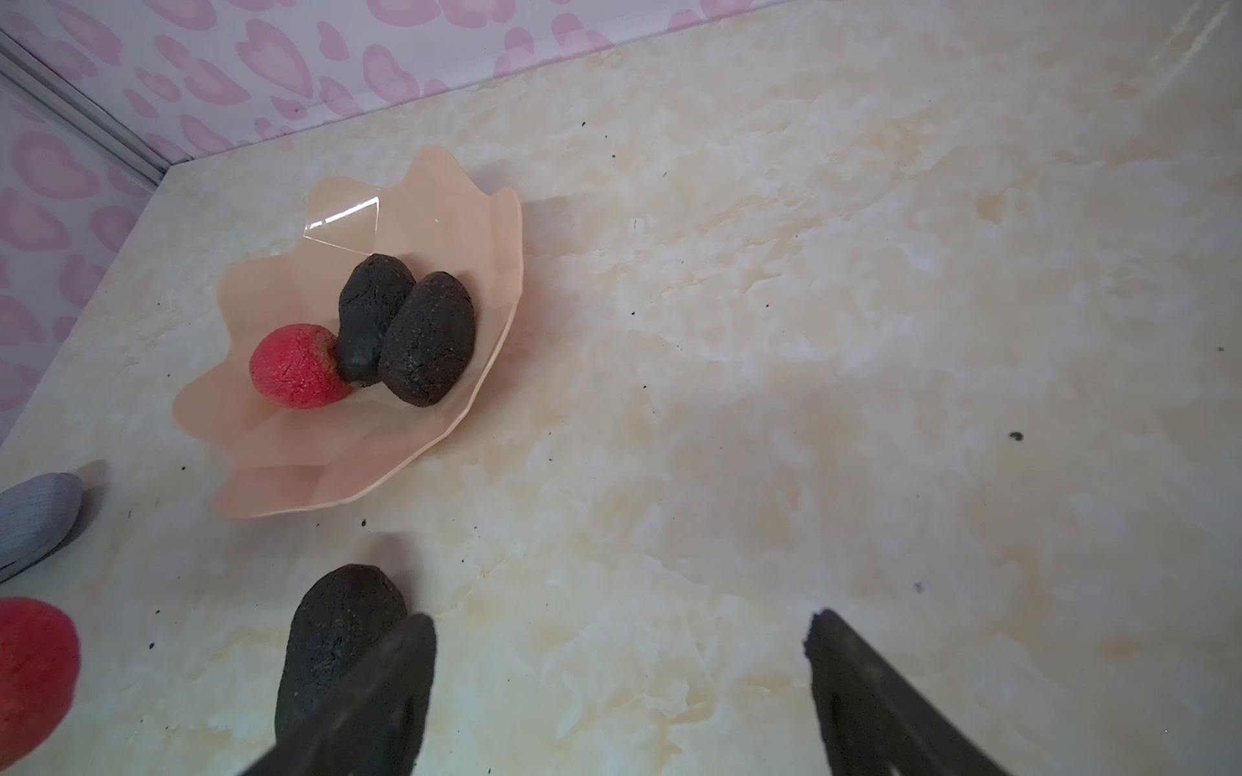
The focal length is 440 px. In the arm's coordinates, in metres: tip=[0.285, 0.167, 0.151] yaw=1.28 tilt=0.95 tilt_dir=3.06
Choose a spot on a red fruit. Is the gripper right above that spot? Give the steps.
Red fruit: pixel (295, 378)
Where the gripper would land: (692, 620)
Offset right in the image: about -0.238 m
Offset up in the image: about 0.131 m
Image right, in the arm's axes = (cos(yaw), sin(yaw)) = (cos(1.28), sin(1.28)) = (0.287, 0.958)
Image up, in the arm's axes = (-sin(yaw), cos(yaw)) = (-0.958, 0.287)
Move = offset right * image right + offset up * image up = -0.238 * (0.287, 0.958) + 0.131 * (-0.958, 0.287) = (-0.194, -0.190) m
Target = tip + move = (0.285, 0.167) + (-0.194, -0.190) = (0.091, -0.023) m
Length of the move = sqrt((-0.194)^2 + (-0.190)^2) = 0.272 m
Lined up (within 0.02 m)? 0.272 >= 0.02, so no
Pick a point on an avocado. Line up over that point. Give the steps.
Avocado: pixel (429, 341)
Where the gripper would land: (692, 620)
Offset right in the image: about -0.146 m
Offset up in the image: about 0.146 m
Image right, in the arm's axes = (cos(yaw), sin(yaw)) = (cos(1.28), sin(1.28)) = (0.287, 0.958)
Image up, in the arm's axes = (-sin(yaw), cos(yaw)) = (-0.958, 0.287)
Move = offset right * image right + offset up * image up = -0.146 * (0.287, 0.958) + 0.146 * (-0.958, 0.287) = (-0.182, -0.098) m
Target = tip + move = (0.285, 0.167) + (-0.182, -0.098) = (0.103, 0.069) m
Length of the move = sqrt((-0.182)^2 + (-0.098)^2) = 0.207 m
Lined up already (within 0.02 m)? 0.207 >= 0.02, so no
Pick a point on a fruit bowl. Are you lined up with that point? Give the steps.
Fruit bowl: pixel (308, 459)
Where the gripper would land: (692, 620)
Offset right in the image: about -0.238 m
Offset up in the image: about 0.088 m
Image right, in the arm's axes = (cos(yaw), sin(yaw)) = (cos(1.28), sin(1.28)) = (0.287, 0.958)
Image up, in the arm's axes = (-sin(yaw), cos(yaw)) = (-0.958, 0.287)
Move = offset right * image right + offset up * image up = -0.238 * (0.287, 0.958) + 0.088 * (-0.958, 0.287) = (-0.153, -0.203) m
Target = tip + move = (0.285, 0.167) + (-0.153, -0.203) = (0.132, -0.036) m
Length of the move = sqrt((-0.153)^2 + (-0.203)^2) = 0.254 m
Lined up (within 0.02 m)? 0.254 >= 0.02, so no
